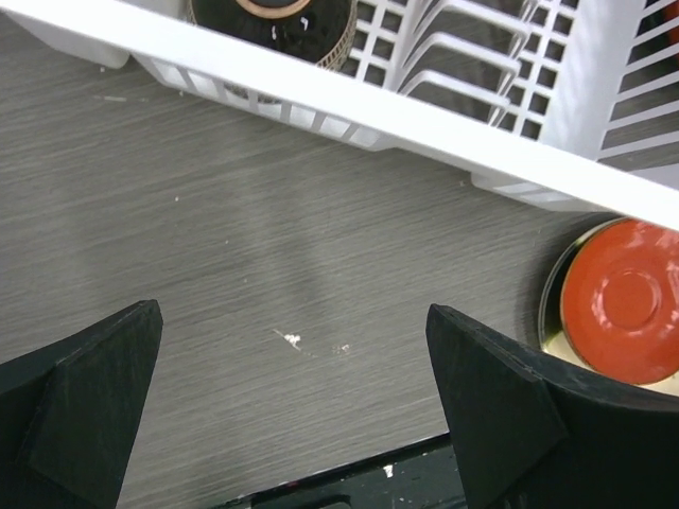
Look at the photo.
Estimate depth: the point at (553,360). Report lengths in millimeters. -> Approx. 99 millimeters
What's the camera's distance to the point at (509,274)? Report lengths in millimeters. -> Approx. 351 millimeters
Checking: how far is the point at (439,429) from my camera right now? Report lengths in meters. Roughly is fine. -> Approx. 0.34 meters
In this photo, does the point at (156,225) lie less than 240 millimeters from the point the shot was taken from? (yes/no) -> No
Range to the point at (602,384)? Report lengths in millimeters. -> Approx. 87 millimeters
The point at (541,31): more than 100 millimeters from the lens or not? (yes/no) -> Yes
